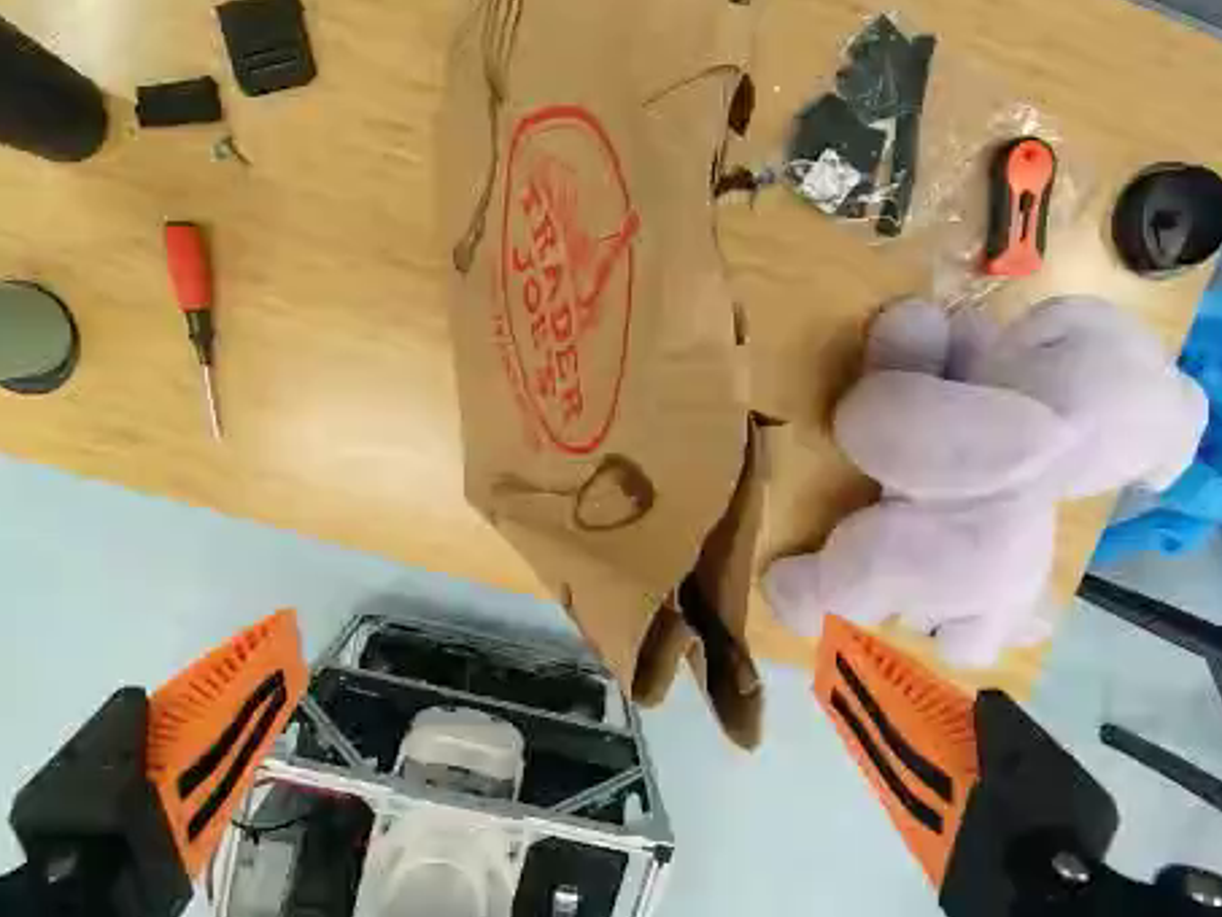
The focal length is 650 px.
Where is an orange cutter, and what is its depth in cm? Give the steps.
Position in the image: (1021, 203)
Opposite edges: (1006, 280), (1027, 138)
Apparent size = √((1027 − 1006)² + (280 − 138)²) = 144 px
True size ≈ 10.8 cm
Distance from the camera = focal length × true size / apparent size = 650 × 10.8 / 144 = 48.8 cm
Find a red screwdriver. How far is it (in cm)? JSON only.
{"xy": [187, 265], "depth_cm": 50.1}
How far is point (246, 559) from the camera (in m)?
1.306
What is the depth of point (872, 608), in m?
0.505
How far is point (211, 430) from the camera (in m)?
0.550
